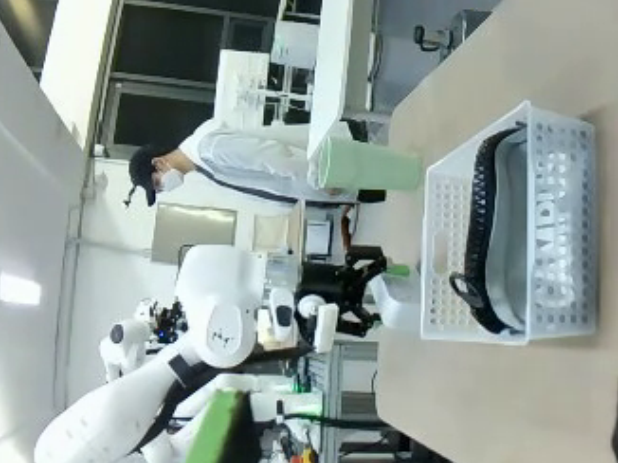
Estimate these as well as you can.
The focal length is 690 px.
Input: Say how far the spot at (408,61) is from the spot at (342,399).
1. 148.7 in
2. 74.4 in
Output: 2
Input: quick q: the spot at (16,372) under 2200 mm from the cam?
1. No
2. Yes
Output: 1
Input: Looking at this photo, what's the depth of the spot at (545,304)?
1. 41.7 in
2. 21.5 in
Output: 2
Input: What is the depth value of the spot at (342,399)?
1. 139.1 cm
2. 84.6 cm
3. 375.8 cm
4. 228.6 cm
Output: 4
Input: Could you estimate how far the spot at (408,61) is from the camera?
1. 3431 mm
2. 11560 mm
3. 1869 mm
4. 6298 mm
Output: 1
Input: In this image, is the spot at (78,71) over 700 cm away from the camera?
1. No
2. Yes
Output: 1
